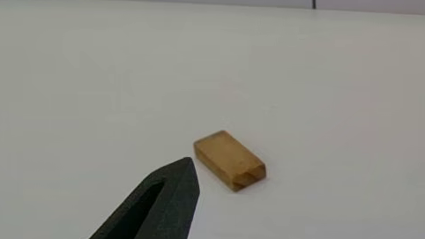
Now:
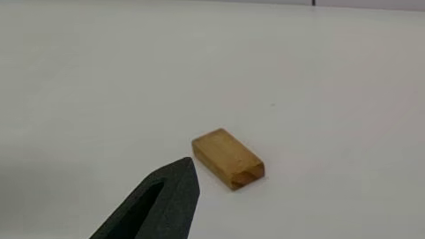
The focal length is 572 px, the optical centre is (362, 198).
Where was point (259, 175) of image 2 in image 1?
[261, 176]
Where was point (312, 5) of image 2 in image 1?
[313, 9]
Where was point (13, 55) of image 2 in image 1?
[15, 56]
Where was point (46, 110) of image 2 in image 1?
[47, 111]
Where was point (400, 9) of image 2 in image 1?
[400, 12]
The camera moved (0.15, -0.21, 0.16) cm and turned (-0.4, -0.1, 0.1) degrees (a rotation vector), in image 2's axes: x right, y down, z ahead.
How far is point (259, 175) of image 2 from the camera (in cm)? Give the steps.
Same point in image 1: (261, 176)
Lens distortion: small
With the camera's turn undone = (261, 176) rotated by (0.4, 0.1, -0.1) degrees = (262, 172)
Parallax in x = 262 - 259 = 3 px, too small to triangulate
Depth ≈ 40.5 cm
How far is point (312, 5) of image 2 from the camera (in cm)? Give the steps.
Same point in image 1: (313, 9)
Lens distortion: small
With the camera's turn undone = (313, 9) rotated by (0.4, 0.1, -0.1) degrees = (314, 5)
Parallax in x = 314 - 312 = 2 px, too small to triangulate
Depth ≈ 66.2 cm
